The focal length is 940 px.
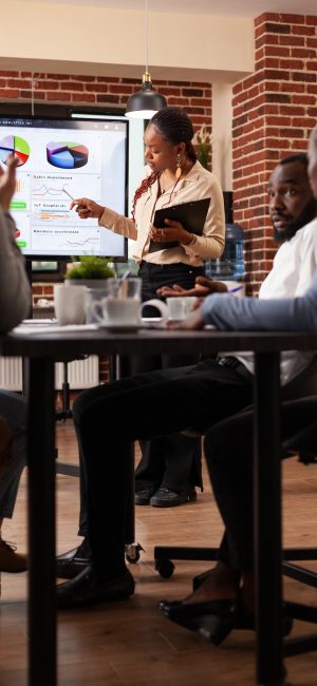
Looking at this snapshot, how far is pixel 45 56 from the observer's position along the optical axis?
6.18 m

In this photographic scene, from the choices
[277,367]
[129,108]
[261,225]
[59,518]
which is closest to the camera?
[277,367]

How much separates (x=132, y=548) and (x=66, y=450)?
93.5 inches

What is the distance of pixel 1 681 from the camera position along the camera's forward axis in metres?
1.83

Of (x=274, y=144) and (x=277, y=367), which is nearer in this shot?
(x=277, y=367)

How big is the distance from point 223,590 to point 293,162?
99 centimetres

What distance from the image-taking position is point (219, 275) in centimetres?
682

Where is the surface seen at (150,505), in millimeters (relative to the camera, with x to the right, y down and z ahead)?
(-30, 618, 3562)

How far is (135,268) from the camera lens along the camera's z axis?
24.2 feet

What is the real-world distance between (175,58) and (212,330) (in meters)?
5.04

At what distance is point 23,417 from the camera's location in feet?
7.40

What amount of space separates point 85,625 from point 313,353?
824 millimetres

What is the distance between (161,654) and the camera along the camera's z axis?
1977 mm

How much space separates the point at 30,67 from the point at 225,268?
6.42 feet

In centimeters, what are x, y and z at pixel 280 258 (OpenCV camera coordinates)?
(28, -20, 217)

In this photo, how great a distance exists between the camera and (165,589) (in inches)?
97.1

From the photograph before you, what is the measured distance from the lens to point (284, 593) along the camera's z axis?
7.89 ft

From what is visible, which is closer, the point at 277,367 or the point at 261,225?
the point at 277,367

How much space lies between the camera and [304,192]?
2.18 metres

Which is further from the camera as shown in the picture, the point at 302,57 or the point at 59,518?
the point at 302,57

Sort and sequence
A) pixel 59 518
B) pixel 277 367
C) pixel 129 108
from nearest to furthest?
pixel 277 367 < pixel 59 518 < pixel 129 108

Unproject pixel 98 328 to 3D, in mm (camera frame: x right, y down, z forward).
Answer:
(-110, -26, 1724)

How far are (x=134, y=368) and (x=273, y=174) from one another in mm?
1506
